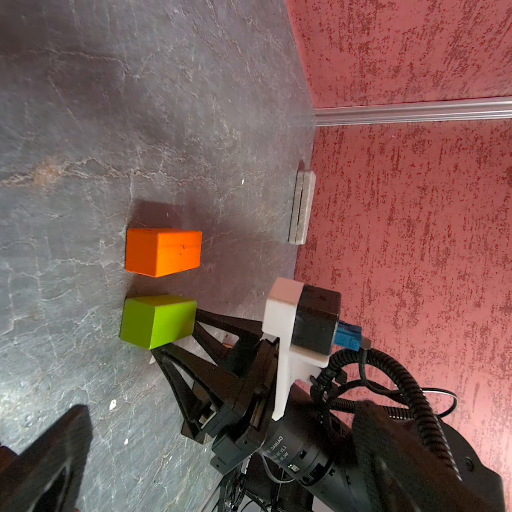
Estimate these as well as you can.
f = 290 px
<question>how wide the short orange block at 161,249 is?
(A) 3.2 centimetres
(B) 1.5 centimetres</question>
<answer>(A)</answer>
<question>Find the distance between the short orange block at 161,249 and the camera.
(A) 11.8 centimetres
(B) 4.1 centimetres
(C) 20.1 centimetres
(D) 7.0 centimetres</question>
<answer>(C)</answer>
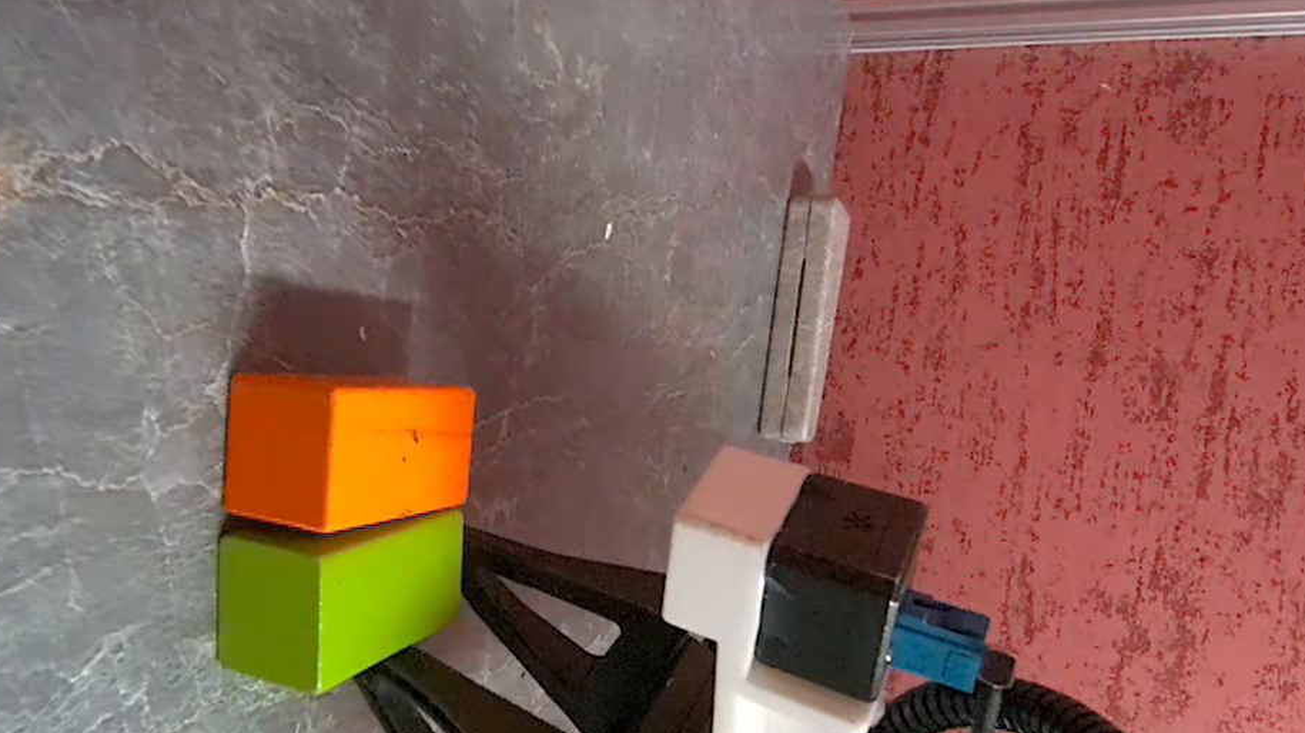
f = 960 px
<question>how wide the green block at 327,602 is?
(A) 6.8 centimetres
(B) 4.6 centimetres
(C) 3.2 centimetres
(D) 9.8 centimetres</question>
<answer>(C)</answer>
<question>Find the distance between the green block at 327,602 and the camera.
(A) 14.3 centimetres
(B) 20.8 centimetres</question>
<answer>(B)</answer>
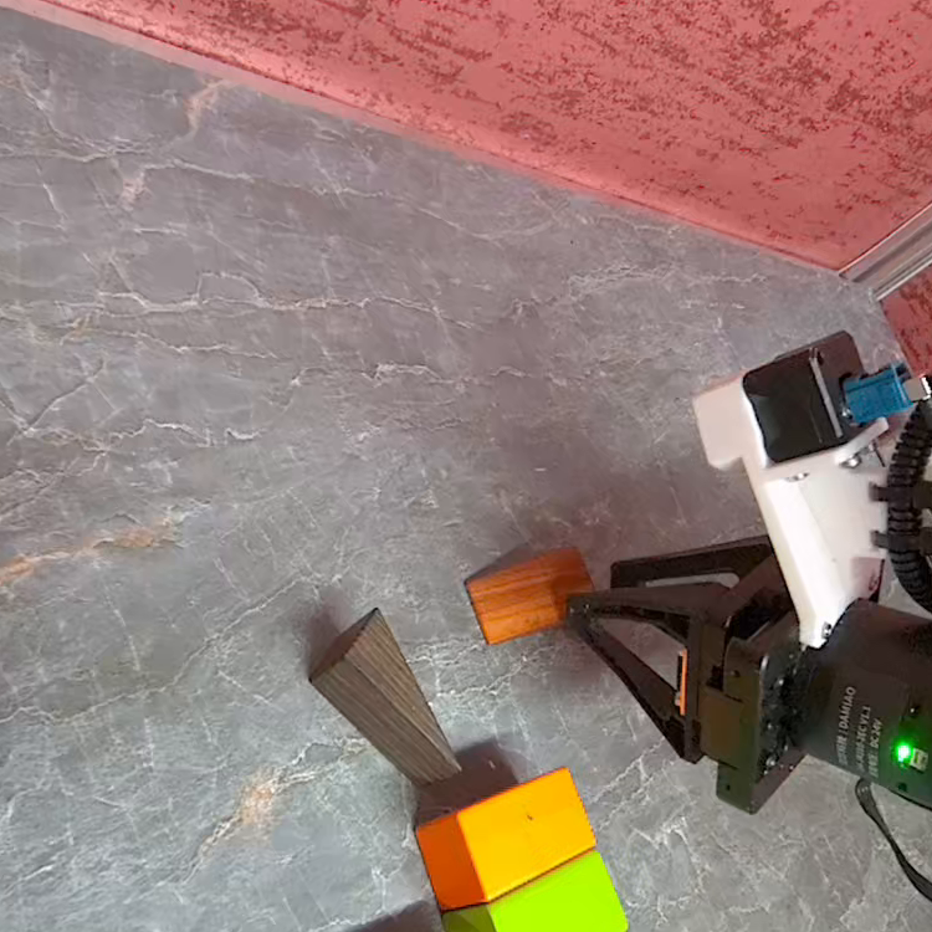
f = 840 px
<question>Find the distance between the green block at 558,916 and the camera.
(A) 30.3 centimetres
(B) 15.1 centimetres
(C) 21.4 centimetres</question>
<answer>(A)</answer>
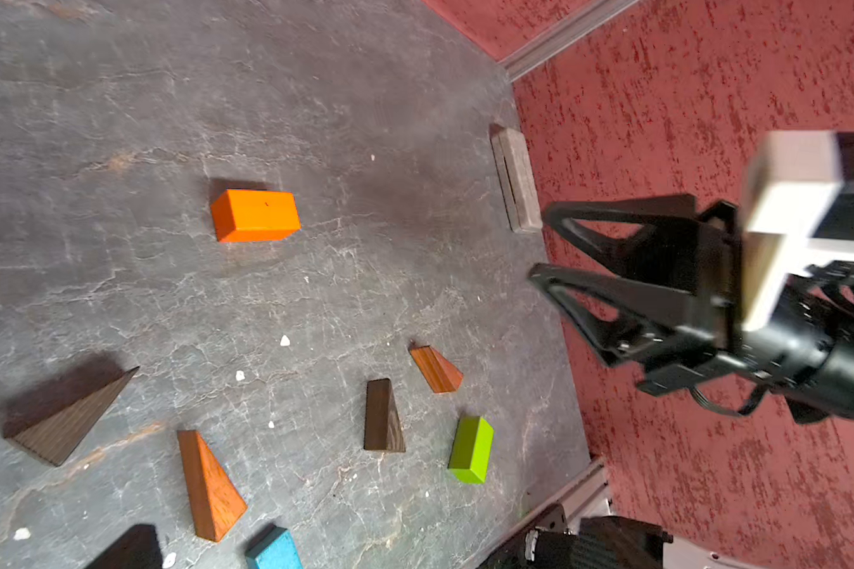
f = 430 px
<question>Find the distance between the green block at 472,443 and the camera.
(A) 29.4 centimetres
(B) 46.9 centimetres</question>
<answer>(B)</answer>
